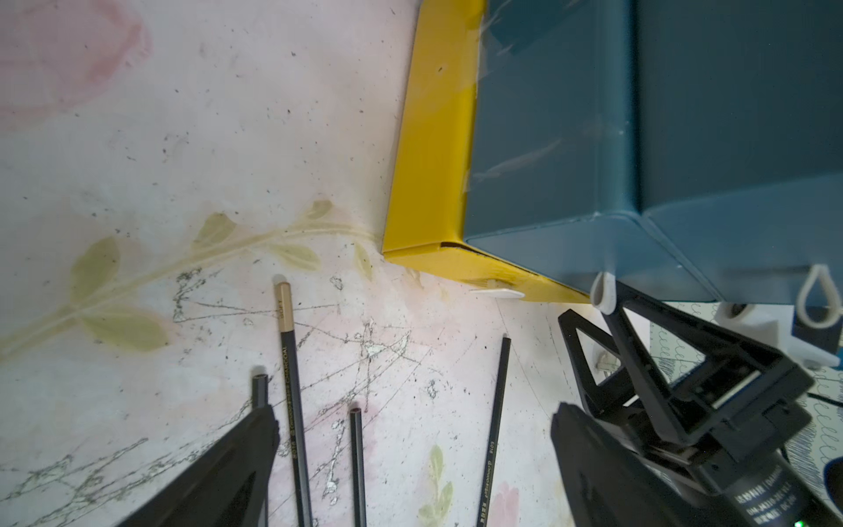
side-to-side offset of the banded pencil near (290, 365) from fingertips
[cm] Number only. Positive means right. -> -6.9
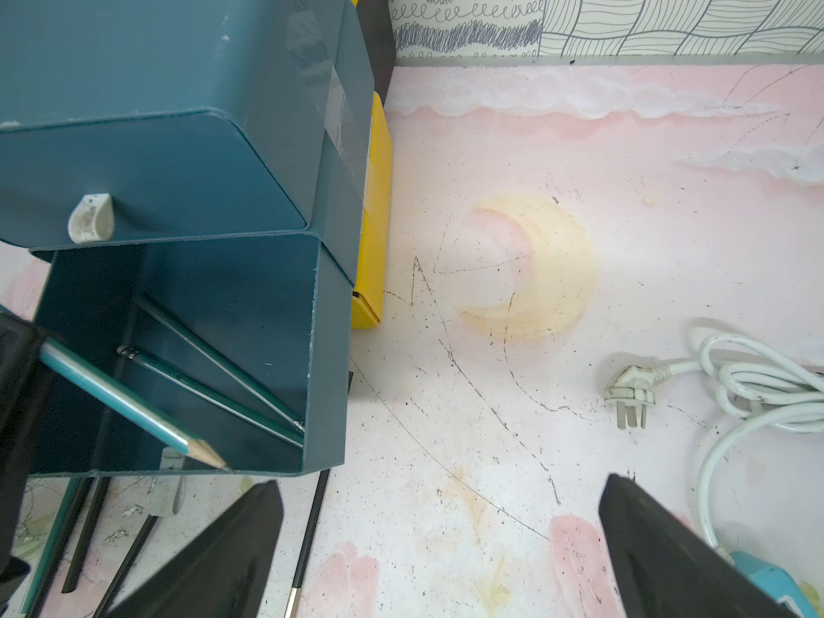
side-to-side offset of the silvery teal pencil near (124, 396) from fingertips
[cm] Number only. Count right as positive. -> -12.5
